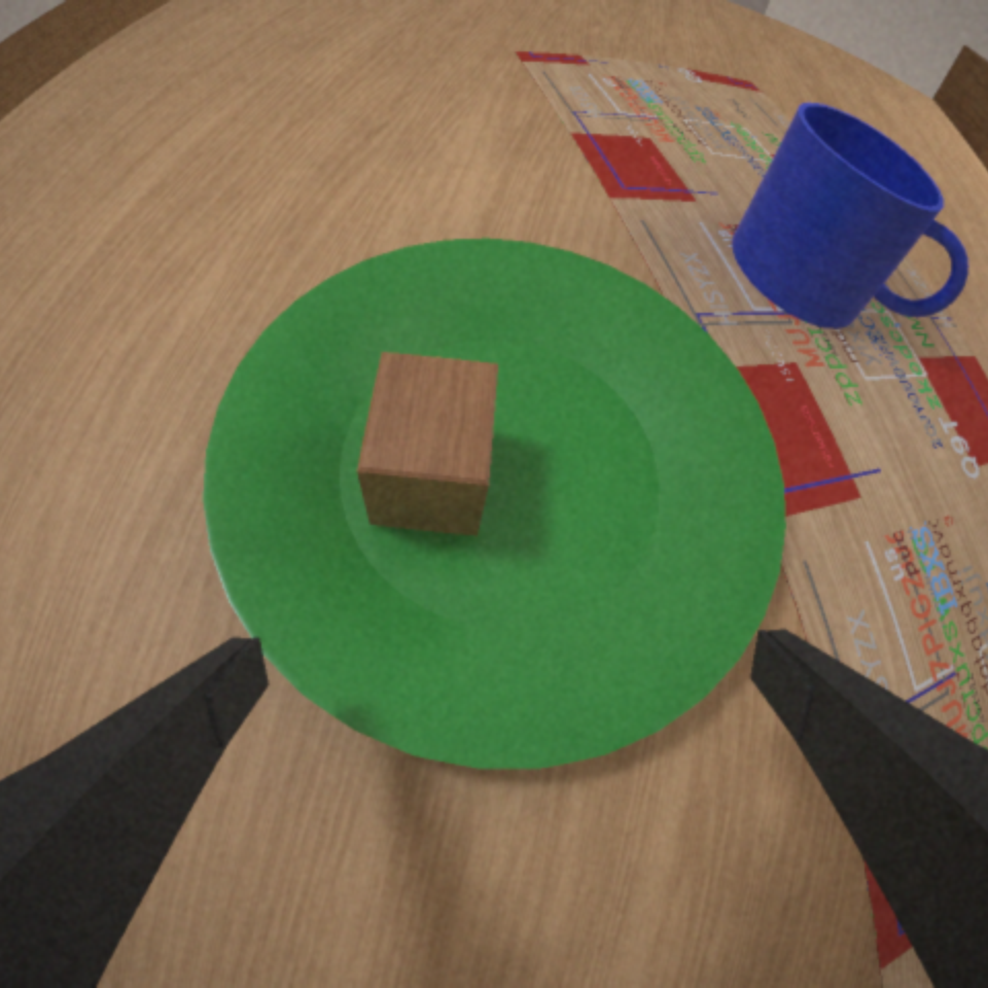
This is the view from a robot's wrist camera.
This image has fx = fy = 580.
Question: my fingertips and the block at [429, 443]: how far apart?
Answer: approx. 66 mm

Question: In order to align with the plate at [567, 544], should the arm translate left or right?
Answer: right

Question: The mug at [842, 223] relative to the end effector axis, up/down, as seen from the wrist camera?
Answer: 132 mm up

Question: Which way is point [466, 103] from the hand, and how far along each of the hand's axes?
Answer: 26 mm left; 237 mm up; 258 mm forward

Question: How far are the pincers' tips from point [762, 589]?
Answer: approx. 101 mm

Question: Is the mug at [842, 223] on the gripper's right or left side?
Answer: right

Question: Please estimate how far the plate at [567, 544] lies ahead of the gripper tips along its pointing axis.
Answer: approx. 77 mm

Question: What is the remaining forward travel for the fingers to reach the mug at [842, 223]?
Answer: approx. 124 mm

